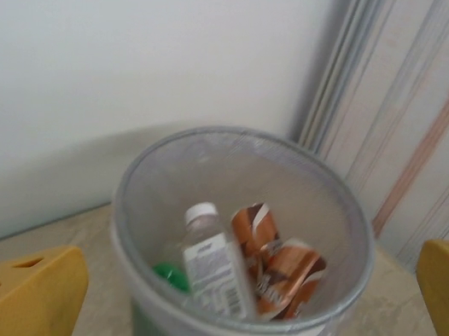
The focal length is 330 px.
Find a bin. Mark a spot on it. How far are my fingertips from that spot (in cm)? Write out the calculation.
Where the fingertips would meet: at (248, 257), depth ≈ 9.4 cm
Bin: at (233, 134), depth ≈ 44.4 cm
Ahead = object depth - fingertip depth = 44.4 - 9.4 = 35.0 cm
Right of the fingertips ≈ -1.7 cm
Down from the fingertips ≈ -3.6 cm
Distance = sqrt(ahead^2 + right^2 + down^2) = sqrt(35.0^2 + (-1.7)^2 + (-3.6)^2) = 35.2 cm
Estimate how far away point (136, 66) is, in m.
0.544
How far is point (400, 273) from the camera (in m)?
0.665
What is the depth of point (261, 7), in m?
0.632
